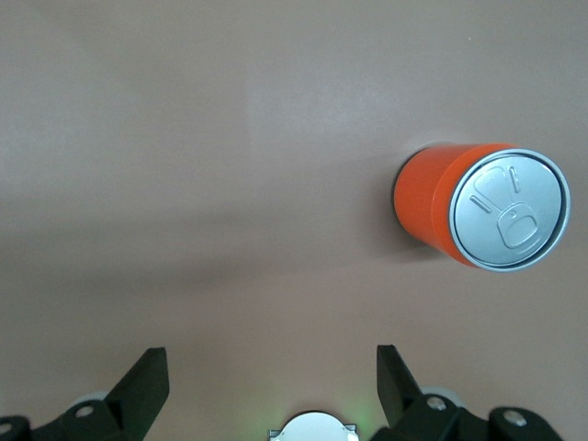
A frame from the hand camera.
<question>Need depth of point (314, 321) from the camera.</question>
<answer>Looks like 0.696 m.</answer>
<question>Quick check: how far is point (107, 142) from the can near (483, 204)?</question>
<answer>That's roughly 0.601 m.</answer>
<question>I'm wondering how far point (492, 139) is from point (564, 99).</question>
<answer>That's roughly 0.146 m.</answer>
